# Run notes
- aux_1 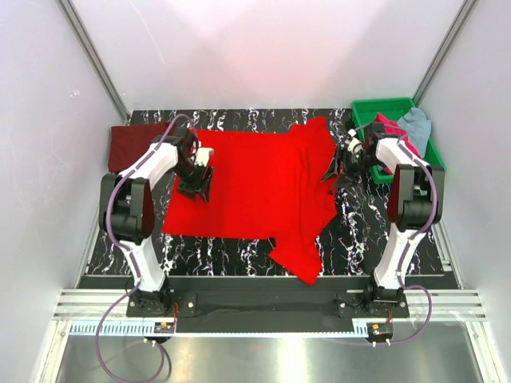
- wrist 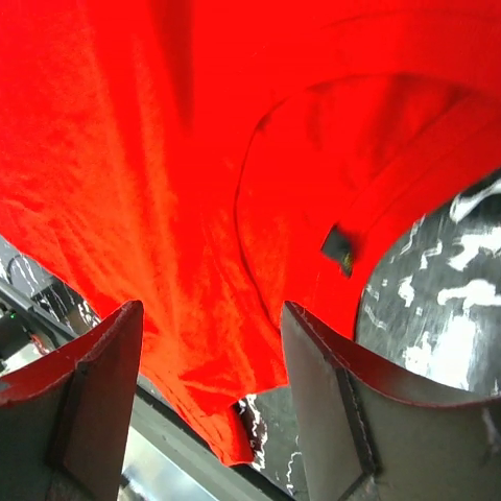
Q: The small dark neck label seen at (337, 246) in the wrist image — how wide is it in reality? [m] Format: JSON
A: {"value_m": 0.016}
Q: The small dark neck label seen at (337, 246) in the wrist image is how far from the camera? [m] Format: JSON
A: {"value_m": 0.171}
